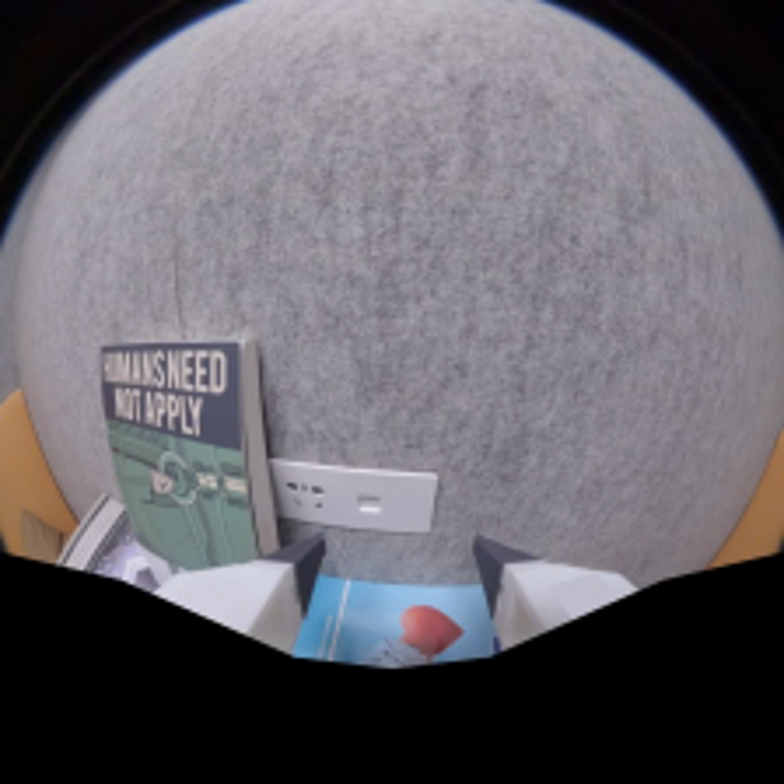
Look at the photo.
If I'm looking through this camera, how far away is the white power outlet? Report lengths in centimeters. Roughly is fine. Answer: 17 cm
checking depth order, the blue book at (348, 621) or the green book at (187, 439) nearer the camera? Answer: the green book
